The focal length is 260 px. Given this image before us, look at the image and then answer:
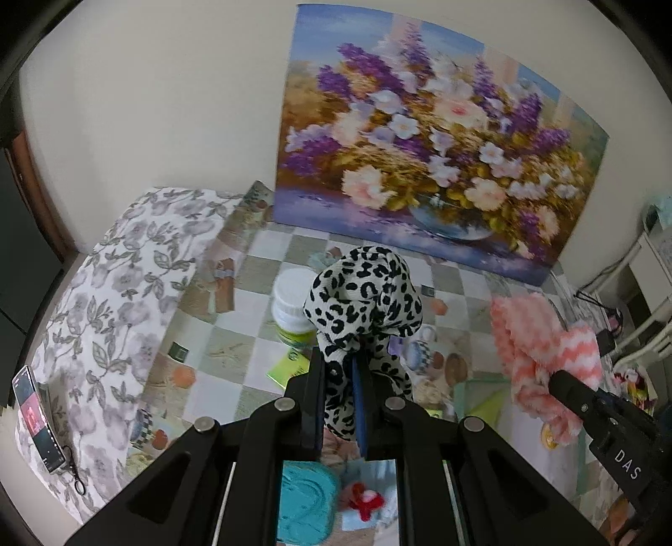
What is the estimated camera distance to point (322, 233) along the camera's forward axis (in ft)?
1.487

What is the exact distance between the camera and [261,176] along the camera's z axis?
1.579ft

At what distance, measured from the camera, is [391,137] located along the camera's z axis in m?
0.334

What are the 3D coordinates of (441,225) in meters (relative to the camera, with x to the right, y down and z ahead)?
(0.187, -0.111, 0.415)

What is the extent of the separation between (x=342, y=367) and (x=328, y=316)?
0.079ft

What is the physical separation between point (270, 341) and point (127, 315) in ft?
0.805

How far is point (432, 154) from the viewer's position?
33.9 cm

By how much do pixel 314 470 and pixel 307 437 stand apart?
14.6 centimetres

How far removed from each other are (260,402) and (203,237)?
1.008 feet

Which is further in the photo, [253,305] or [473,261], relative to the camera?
[473,261]

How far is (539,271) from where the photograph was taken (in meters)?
0.433

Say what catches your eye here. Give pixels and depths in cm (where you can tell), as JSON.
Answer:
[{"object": "sock", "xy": [542, 349]}, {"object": "phone", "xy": [38, 424]}, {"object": "checked tablecloth", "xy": [235, 336], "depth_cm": 31.9}, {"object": "black-and-white leopard-print scrunchie", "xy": [366, 294], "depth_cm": 11.0}]

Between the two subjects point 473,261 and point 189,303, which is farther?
point 473,261

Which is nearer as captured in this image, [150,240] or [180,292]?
[180,292]

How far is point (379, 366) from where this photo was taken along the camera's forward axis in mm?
122

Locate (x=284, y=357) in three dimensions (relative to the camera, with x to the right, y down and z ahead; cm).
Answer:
(-5.9, 8.1, 29.1)

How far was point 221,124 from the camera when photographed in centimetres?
40.3

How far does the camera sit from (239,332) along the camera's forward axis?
1.064 ft
